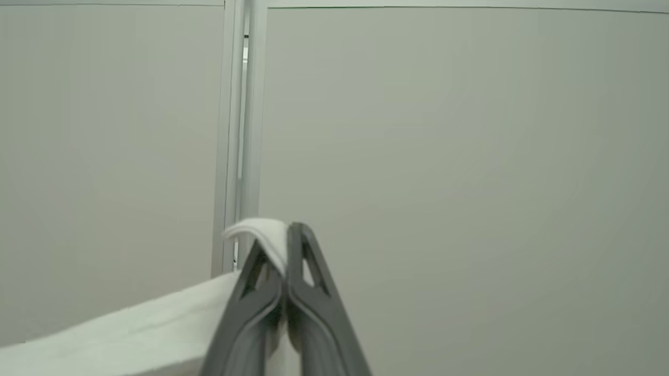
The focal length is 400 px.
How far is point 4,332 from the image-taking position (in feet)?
1.93

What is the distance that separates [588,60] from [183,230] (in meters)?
0.71

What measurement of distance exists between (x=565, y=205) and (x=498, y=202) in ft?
0.33

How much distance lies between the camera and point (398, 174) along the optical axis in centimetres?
66.9

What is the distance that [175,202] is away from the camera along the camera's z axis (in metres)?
0.64

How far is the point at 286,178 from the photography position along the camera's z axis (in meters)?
0.66

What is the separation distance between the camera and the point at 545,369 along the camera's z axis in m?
0.64

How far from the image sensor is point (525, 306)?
0.65 meters

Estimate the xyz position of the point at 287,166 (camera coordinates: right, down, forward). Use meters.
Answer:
(-0.080, -0.037, 0.663)

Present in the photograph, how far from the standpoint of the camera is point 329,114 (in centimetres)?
67.8

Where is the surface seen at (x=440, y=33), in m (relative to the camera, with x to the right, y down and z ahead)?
(0.172, -0.256, 0.691)

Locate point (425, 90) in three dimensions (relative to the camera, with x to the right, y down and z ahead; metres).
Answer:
(0.146, -0.159, 0.682)

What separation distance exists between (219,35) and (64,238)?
437 mm

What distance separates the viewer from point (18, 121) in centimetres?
62.0

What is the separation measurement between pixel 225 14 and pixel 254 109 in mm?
176

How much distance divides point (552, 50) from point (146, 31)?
67.5 centimetres

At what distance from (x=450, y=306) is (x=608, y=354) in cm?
24.5

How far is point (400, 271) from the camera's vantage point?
653 mm
